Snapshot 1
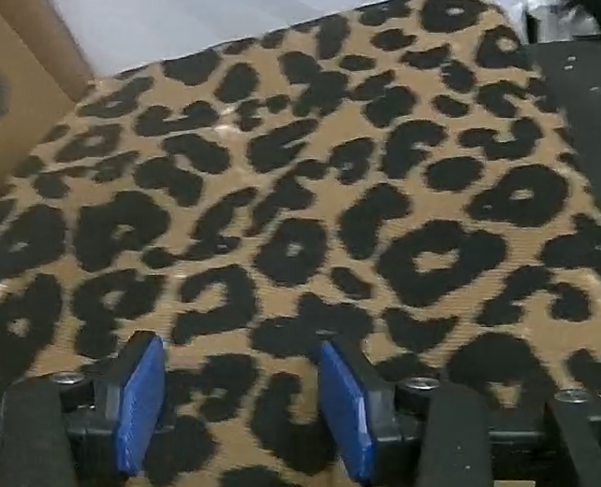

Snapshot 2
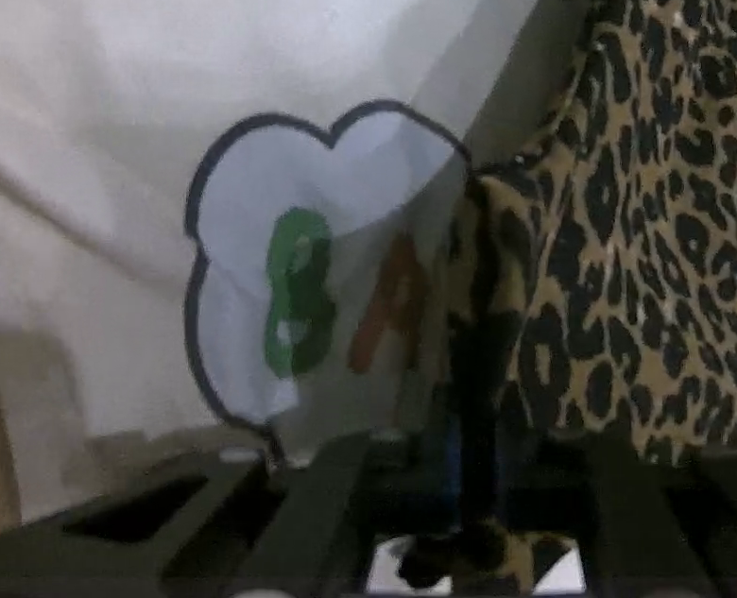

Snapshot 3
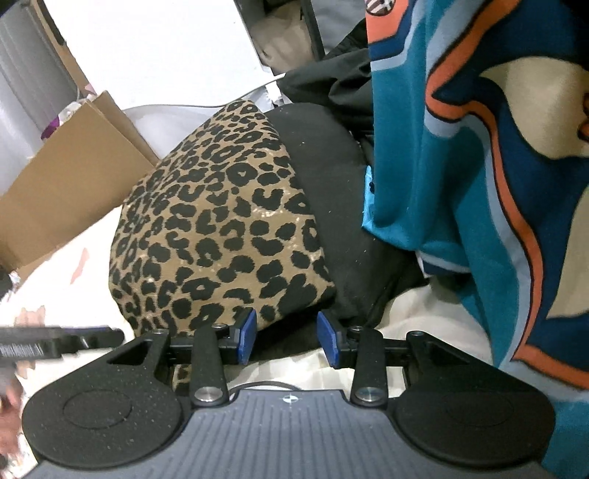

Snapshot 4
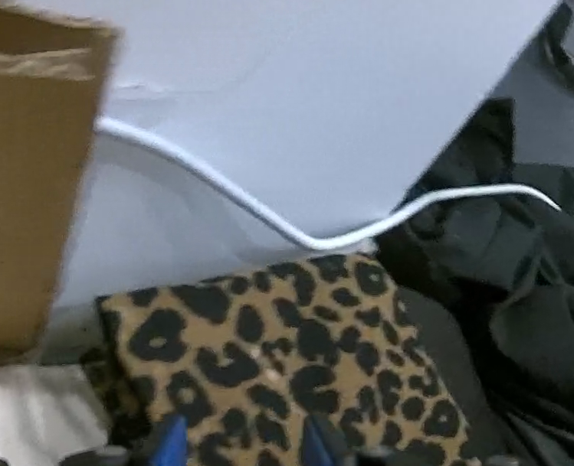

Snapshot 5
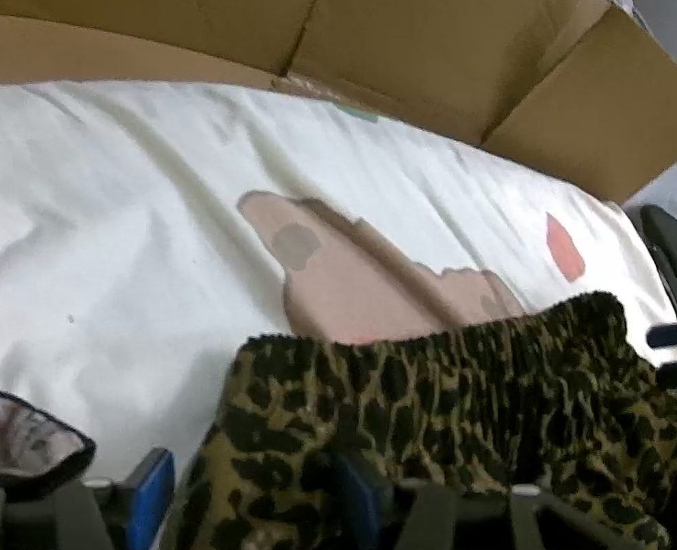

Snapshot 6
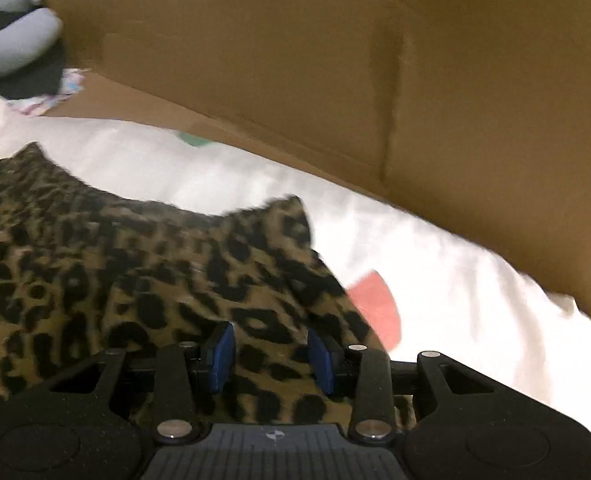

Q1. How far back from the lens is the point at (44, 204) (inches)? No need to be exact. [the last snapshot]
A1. 8 inches

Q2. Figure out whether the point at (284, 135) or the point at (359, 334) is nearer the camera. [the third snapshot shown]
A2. the point at (359, 334)

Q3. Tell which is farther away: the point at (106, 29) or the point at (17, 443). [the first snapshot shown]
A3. the point at (106, 29)

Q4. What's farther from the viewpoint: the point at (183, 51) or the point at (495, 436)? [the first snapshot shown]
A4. the point at (183, 51)

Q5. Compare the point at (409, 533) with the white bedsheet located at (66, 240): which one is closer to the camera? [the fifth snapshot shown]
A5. the point at (409, 533)

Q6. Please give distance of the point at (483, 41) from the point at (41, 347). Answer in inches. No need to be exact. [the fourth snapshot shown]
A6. 10 inches

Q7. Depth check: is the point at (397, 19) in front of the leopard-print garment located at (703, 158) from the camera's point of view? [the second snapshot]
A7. yes

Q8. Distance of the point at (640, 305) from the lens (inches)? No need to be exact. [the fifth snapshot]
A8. 17 inches

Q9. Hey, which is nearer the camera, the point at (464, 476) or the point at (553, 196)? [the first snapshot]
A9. the point at (464, 476)

